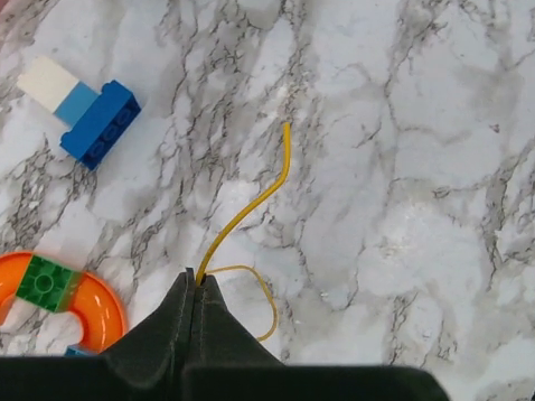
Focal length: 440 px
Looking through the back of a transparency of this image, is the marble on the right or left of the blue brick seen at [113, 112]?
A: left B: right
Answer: A
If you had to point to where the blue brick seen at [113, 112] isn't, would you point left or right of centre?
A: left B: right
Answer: B
